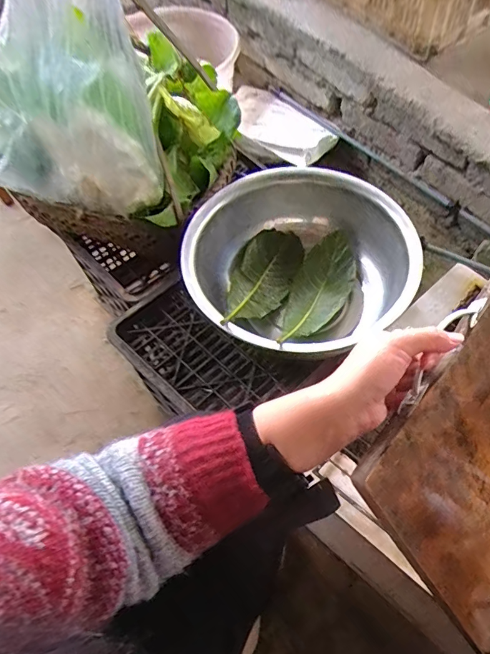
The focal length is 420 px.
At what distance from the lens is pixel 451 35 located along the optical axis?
0.971 meters

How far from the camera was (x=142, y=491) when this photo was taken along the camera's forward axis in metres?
0.305

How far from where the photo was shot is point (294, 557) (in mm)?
746

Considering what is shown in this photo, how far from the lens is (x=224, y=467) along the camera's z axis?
1.003 feet

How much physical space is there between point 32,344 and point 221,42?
2.619 feet

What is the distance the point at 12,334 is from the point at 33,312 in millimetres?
68

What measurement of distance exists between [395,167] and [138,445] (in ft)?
2.922

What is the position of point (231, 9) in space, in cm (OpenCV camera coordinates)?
(-0.3, -65.5, 112.9)

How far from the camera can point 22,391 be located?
102.5cm

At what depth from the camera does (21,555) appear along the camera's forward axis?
23.7 centimetres

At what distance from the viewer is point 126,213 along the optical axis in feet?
2.577

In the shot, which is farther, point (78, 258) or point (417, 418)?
point (78, 258)

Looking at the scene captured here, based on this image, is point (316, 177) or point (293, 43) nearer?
point (316, 177)

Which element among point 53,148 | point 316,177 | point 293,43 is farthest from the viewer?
point 293,43

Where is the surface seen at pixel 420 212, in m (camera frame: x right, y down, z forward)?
(0.416, -0.248, 0.995)

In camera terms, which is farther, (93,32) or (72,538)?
(93,32)

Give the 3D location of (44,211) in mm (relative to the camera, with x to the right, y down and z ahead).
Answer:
(-306, -160, 810)

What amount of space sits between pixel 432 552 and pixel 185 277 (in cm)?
50.7

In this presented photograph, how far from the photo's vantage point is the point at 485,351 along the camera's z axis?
0.373 meters

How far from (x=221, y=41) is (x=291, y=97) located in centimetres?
18.2

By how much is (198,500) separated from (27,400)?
824 millimetres

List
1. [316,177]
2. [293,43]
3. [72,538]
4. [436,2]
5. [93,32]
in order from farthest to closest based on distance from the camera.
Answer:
[293,43], [436,2], [316,177], [93,32], [72,538]

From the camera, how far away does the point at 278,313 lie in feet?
2.539
